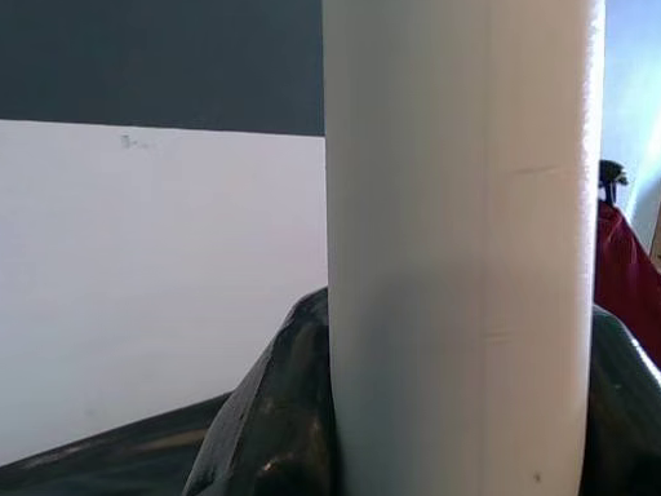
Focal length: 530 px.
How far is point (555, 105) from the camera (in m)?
0.056
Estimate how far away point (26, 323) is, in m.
0.491
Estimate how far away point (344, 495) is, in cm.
6.4
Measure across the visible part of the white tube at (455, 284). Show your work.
Actual size ≈ 3.1 cm
Opposite edges: (329, 284), (590, 284)
Size in the image = 590 - 329 = 261 px
